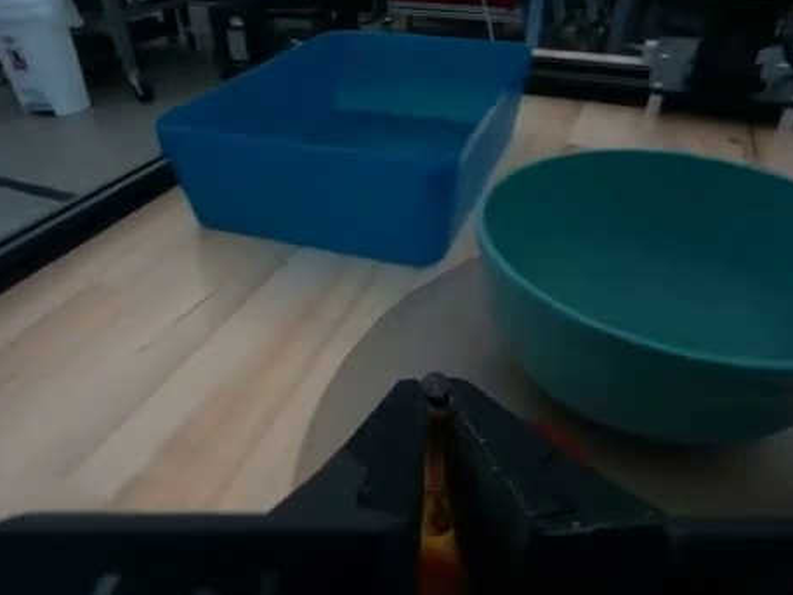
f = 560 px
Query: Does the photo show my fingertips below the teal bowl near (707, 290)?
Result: Yes.
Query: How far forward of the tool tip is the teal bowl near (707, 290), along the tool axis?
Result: Estimated 14.7 centimetres.
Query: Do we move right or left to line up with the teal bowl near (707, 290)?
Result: Going by the photo, right.
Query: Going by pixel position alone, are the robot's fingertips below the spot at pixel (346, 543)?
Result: No.
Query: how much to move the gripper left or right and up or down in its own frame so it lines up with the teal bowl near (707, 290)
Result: The gripper should go 13.5 centimetres to the right and 2.2 centimetres down.
